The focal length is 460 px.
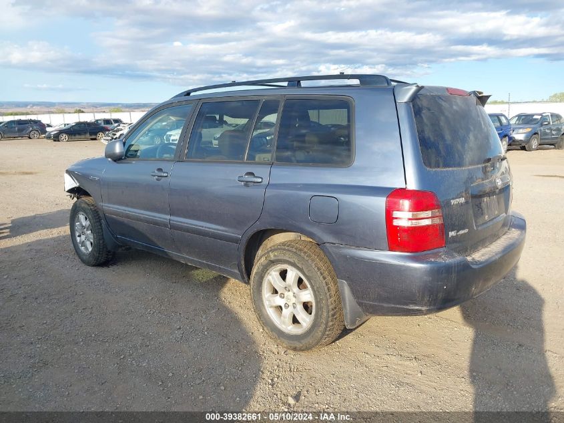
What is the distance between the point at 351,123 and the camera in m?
3.12

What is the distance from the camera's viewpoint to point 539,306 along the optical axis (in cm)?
410

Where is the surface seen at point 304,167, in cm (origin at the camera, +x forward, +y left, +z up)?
(325, -16, 31)

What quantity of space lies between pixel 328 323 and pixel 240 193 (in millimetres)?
1176

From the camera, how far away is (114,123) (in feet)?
120

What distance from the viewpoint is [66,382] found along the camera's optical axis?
302cm

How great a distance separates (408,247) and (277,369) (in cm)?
124

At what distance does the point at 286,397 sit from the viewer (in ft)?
9.43

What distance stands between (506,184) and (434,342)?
134 centimetres

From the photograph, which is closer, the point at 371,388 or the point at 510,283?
the point at 371,388

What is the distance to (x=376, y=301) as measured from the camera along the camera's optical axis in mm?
2971

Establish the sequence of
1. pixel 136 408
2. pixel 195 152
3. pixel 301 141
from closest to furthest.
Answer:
pixel 136 408, pixel 301 141, pixel 195 152

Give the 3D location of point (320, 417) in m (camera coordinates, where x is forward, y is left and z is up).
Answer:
(2.69, -0.22, -1.20)

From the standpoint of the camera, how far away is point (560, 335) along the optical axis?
11.7ft

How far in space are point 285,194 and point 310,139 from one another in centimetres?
44

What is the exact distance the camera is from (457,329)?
3.68 m

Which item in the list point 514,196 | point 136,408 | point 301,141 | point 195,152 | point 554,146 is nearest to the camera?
point 136,408

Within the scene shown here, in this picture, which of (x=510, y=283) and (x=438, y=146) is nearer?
(x=438, y=146)

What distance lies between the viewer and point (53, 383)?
119 inches

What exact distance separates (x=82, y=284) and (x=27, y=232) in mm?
2639

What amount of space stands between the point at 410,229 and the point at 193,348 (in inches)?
71.6

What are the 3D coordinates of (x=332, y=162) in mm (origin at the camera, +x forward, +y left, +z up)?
(3145, -345, 331)
